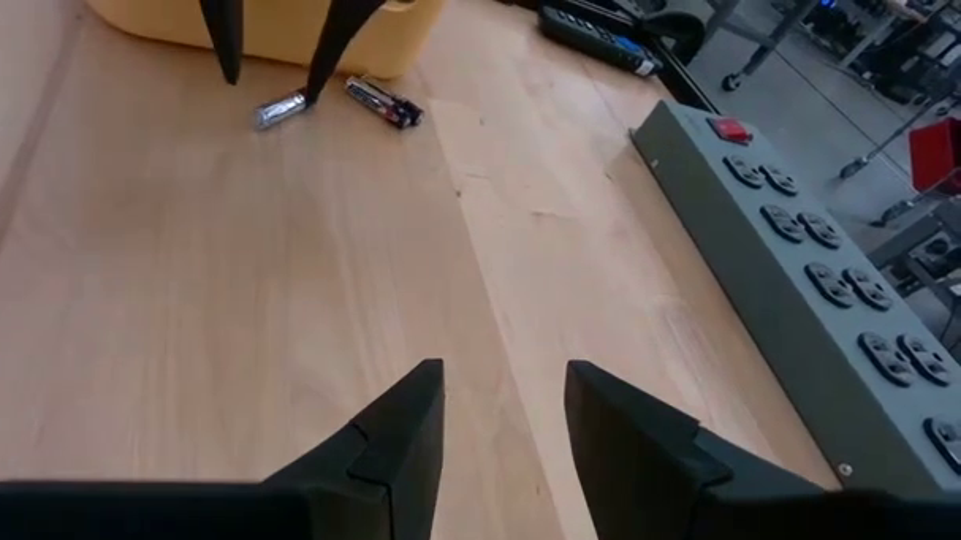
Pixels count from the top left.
**Question:** Toward which side edge of the image should the battery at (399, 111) be moved to line up with the gripper?
**Answer:** Right

**Question:** Can you tell if the yellow tray at (284, 22) is to the left of your hand? (yes/no)
**Answer:** Yes

**Question:** Up or down in the image: which way must the yellow tray at (284, 22) move to reach the battery?
**Answer:** Down

